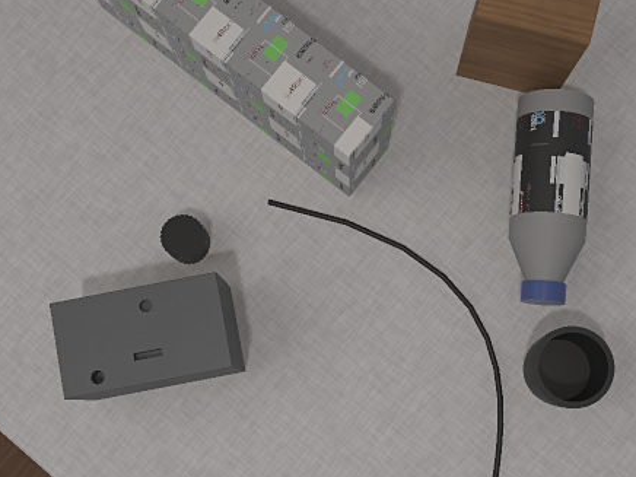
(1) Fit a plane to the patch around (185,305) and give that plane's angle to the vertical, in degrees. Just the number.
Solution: 90
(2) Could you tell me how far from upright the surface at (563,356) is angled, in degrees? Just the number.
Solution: 90
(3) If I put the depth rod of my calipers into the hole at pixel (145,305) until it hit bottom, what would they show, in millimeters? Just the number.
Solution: 6
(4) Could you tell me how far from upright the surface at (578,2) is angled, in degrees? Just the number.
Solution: 90
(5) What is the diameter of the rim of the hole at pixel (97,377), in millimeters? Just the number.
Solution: 9
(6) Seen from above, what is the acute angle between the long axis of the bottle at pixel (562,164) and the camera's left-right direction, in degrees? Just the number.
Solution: 85
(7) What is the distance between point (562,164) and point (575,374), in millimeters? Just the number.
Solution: 144
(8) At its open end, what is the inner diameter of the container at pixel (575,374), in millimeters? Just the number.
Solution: 45
